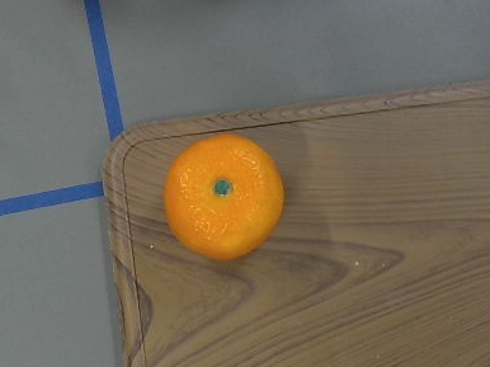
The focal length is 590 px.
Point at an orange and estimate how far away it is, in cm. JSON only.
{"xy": [225, 194], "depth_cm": 32.9}
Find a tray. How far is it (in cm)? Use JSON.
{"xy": [419, 296], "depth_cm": 37.5}
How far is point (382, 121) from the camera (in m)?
0.39
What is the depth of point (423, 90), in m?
0.39
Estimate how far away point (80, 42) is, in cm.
40.0
